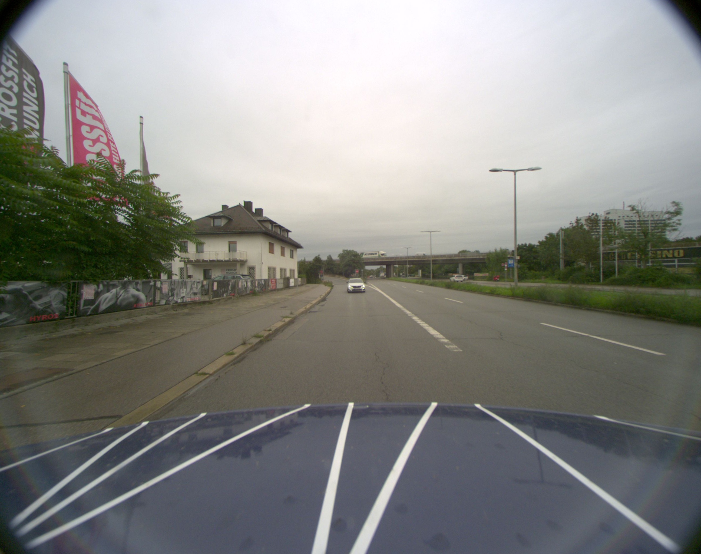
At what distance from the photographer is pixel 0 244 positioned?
4.76 m

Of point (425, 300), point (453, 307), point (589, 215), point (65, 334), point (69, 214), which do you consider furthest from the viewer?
point (589, 215)

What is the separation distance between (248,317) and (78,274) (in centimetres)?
479

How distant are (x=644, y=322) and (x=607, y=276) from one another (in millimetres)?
31739

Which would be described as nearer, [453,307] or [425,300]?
[453,307]

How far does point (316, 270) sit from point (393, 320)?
52.3 meters

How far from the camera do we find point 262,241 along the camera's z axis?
92.9ft

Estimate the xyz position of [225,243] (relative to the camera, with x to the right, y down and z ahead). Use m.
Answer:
(-14.69, -4.20, 28.60)

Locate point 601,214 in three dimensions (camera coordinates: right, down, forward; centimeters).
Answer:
(2851, -748, 2814)

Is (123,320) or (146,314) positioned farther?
(146,314)

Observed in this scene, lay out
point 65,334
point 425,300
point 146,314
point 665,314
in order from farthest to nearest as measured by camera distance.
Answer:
1. point 425,300
2. point 146,314
3. point 665,314
4. point 65,334

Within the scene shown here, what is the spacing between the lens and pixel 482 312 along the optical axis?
957 centimetres

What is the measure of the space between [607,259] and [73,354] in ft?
164

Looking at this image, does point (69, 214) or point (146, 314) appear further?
point (146, 314)

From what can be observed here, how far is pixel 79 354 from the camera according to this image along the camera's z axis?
4964 millimetres

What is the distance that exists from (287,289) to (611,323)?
24893 millimetres

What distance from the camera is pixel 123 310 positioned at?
7825mm

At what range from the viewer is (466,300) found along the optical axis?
13.4 metres

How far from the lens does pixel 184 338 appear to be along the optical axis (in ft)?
21.0

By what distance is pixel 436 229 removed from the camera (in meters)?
38.8

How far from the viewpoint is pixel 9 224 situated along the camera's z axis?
4.86 metres

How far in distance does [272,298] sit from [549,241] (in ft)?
159

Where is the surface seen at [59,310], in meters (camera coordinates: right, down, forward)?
(-7.27, 0.76, 6.13)
